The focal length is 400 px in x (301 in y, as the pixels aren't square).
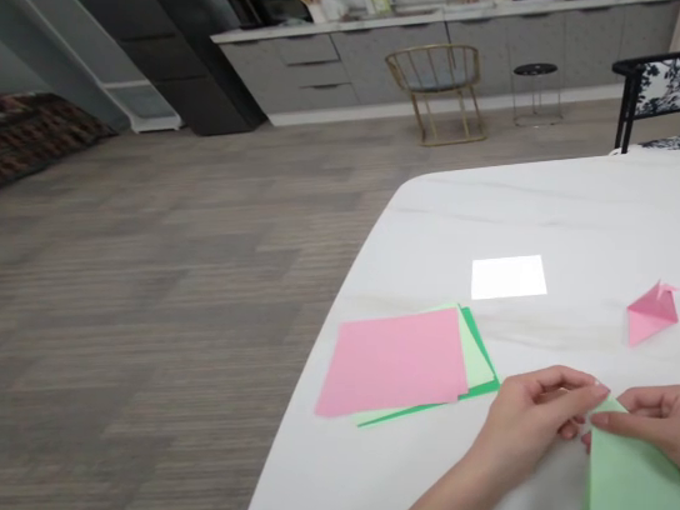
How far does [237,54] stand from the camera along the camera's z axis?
145.66 inches

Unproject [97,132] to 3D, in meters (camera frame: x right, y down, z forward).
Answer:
(-1.911, -1.410, 4.682)

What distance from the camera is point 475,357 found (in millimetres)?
410

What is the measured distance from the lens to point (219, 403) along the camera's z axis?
139.5 cm

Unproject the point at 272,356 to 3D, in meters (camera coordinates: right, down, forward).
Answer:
(-0.196, 0.440, 1.469)

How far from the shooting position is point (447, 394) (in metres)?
0.386

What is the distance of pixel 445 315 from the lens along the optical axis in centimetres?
48.1

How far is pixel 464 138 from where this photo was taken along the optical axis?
2.729m

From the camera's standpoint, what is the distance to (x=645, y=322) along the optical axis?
0.345 m

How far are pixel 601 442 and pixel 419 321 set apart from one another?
27.8cm

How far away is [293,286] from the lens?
177.4 cm

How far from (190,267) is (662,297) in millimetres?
2146

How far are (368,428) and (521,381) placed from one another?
0.583 ft

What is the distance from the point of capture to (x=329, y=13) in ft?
10.701

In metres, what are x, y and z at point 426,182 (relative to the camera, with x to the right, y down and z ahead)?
(0.162, -0.188, 0.773)
